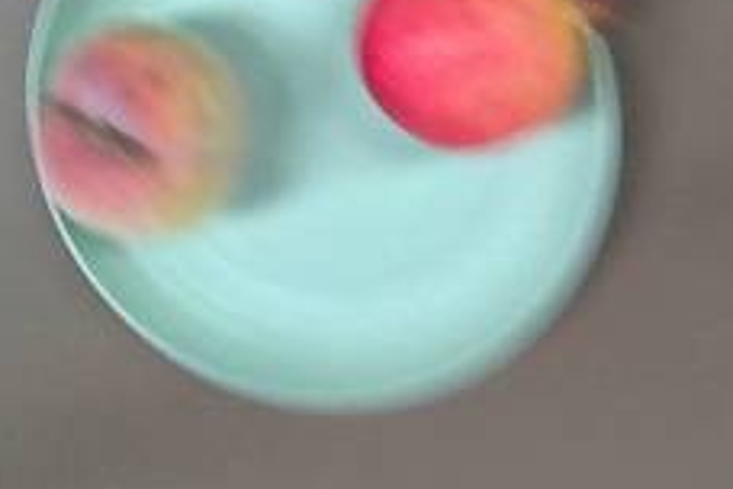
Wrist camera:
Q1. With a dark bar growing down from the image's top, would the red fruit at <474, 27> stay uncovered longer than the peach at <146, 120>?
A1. no

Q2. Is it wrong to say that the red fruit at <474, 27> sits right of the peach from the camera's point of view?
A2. no

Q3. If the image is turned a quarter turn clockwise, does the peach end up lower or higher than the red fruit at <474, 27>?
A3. higher

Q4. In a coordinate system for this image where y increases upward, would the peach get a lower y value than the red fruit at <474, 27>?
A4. yes

